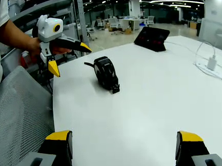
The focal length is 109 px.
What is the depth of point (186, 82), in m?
0.321
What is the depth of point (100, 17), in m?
4.983
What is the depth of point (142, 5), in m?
4.773
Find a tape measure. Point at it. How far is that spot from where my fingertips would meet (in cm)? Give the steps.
Where the fingertips would meet: pixel (127, 127), depth ~ 12.5 cm
Tape measure: pixel (106, 73), depth ~ 29.5 cm
Forward = object depth - fingertip depth = 29.5 - 12.5 = 17.0 cm
Right of the fingertips ~ -5.3 cm
Down from the fingertips ~ -7.7 cm
Straight-line distance = sqrt(forward**2 + right**2 + down**2) = sqrt(17.0**2 + (-5.3)**2 + (-7.7)**2) = 19.4 cm
